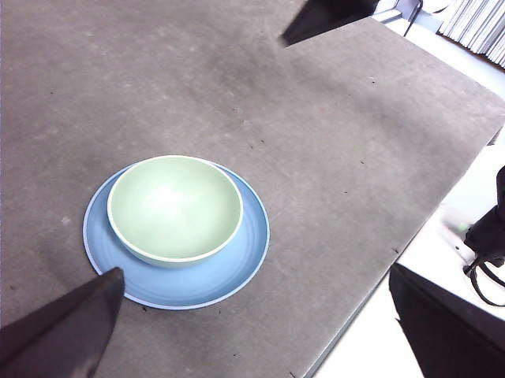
### Pulling the green bowl located at <176, 208> to centre it in the picture: is the trailing edge its left or right side?
left

### Panning which way, right or left, would carry the green bowl located at <176, 208> out of view before it ever reaches the centre?
right

